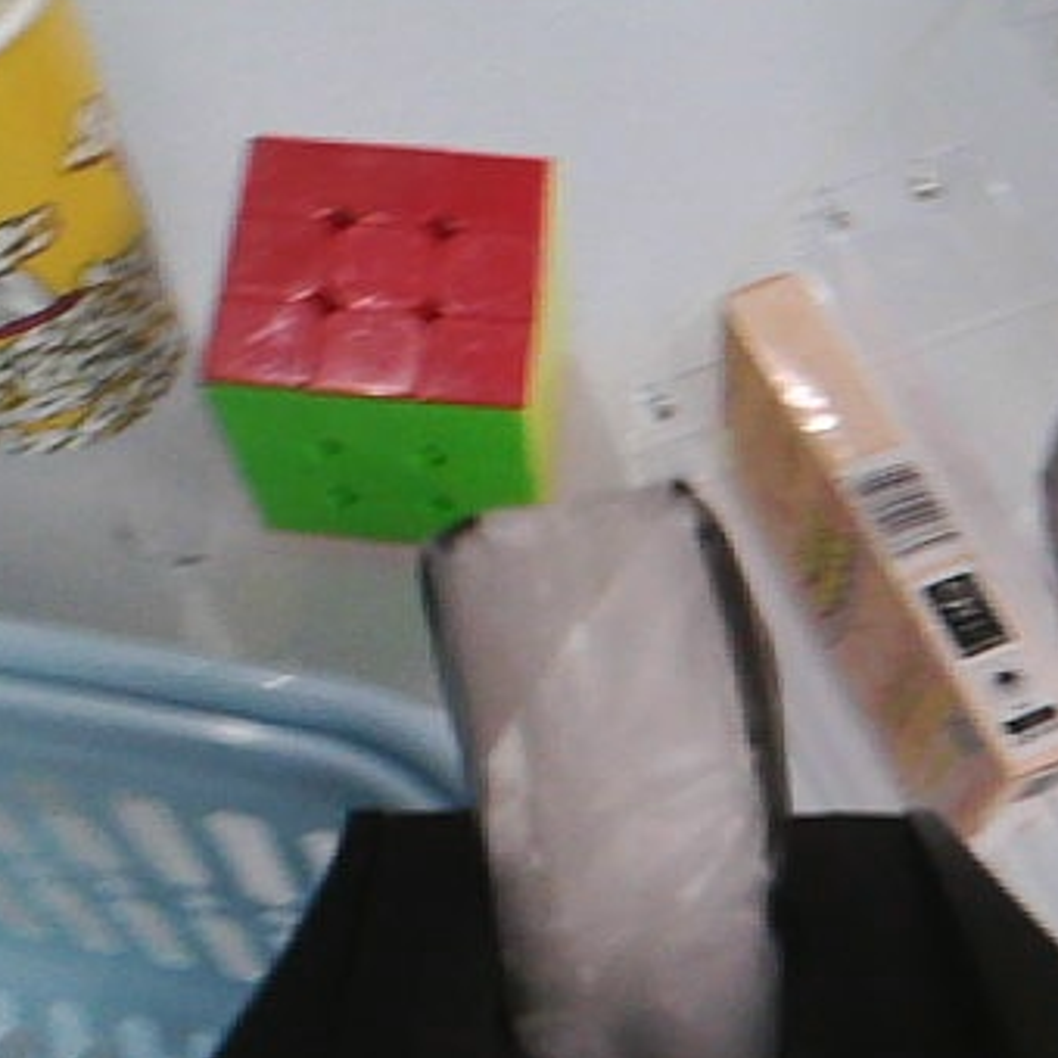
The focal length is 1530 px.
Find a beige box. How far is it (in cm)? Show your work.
Position in the image: (959, 701)
Opposite edges: (725, 302), (1016, 799)
Size in the image = sqrt((1016 - 725)^2 + (799 - 302)^2) = 576 px
True size: about 15.4 cm
Depth = focal length * true size / size in the image = 1530 * 15.4 / 576 = 40.9 cm
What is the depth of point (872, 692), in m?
0.432
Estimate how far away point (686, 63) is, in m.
0.578
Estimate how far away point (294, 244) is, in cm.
42.5
